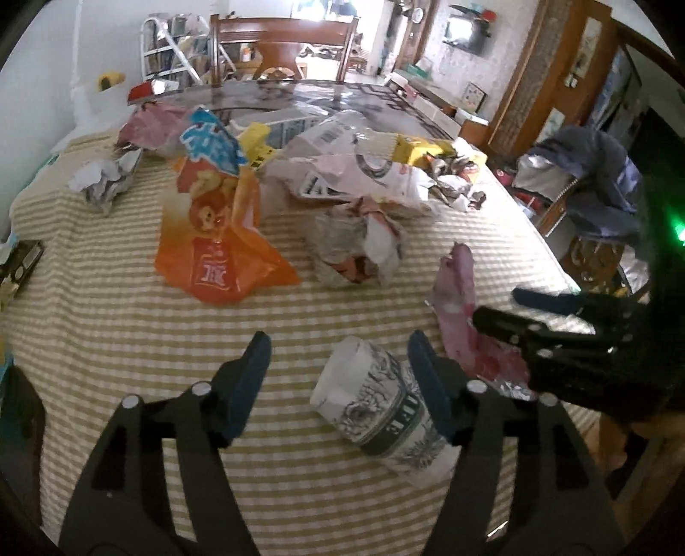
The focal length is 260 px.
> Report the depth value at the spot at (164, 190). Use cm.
Roughly 23.7cm.
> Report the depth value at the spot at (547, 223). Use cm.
Roughly 58.7cm.
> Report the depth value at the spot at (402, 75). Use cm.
Roughly 291.5cm.
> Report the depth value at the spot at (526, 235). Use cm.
Roughly 30.5cm.
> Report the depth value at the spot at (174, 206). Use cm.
Roughly 13.8cm.
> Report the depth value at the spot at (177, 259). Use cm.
Roughly 16.0cm.
